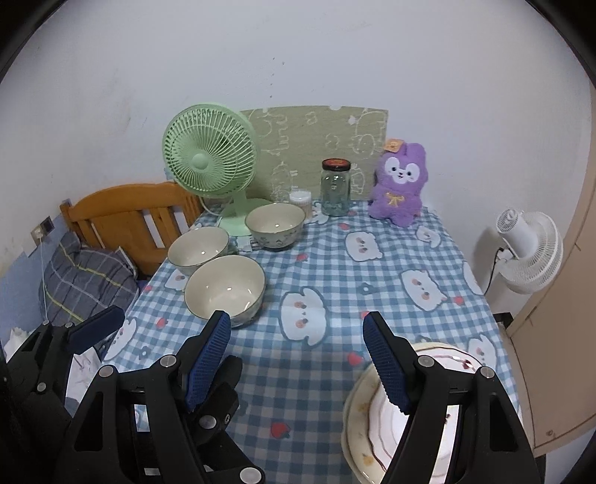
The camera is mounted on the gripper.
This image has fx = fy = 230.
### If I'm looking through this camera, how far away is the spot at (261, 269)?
33.9 centimeters

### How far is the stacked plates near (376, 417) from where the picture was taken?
18.6 centimeters

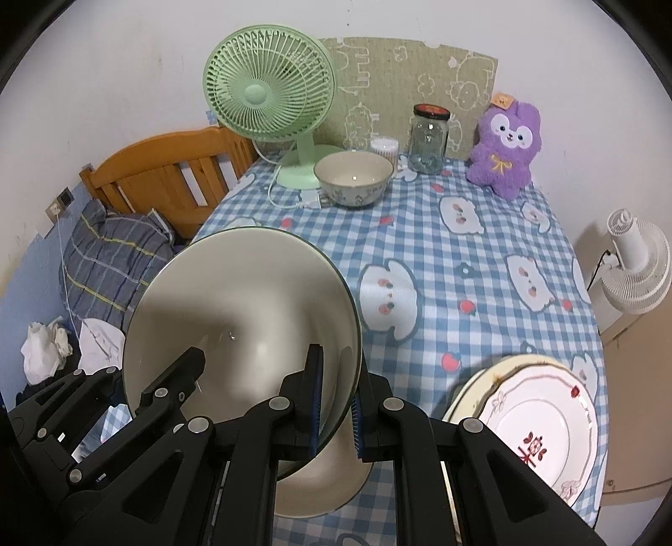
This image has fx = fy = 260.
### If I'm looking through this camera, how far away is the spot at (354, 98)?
44.5 centimeters

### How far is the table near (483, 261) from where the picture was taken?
33.6 centimeters

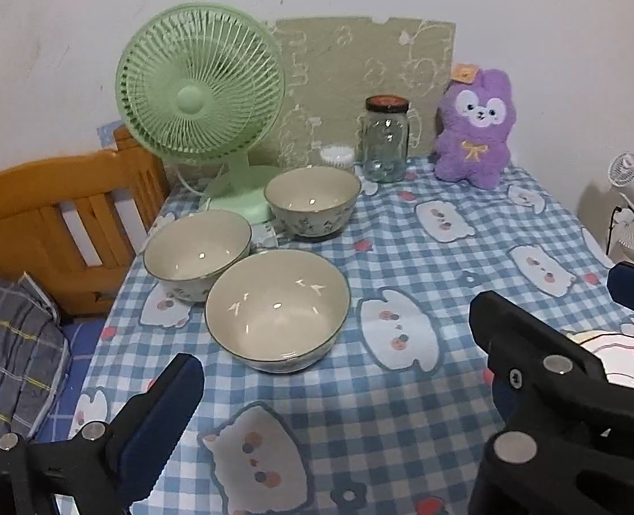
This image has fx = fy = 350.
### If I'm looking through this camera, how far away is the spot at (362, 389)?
30.2 centimeters

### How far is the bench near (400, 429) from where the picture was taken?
26.8 centimeters

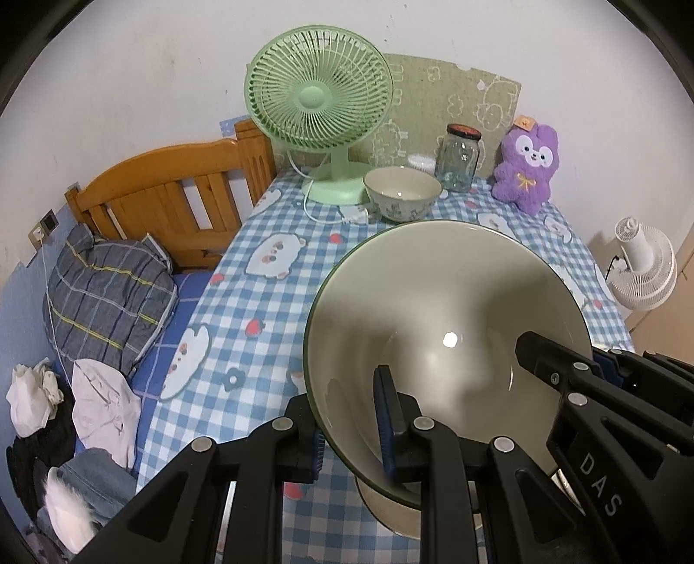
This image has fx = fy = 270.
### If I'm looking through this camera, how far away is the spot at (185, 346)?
28.2 centimeters

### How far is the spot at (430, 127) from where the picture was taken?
47.5 centimeters

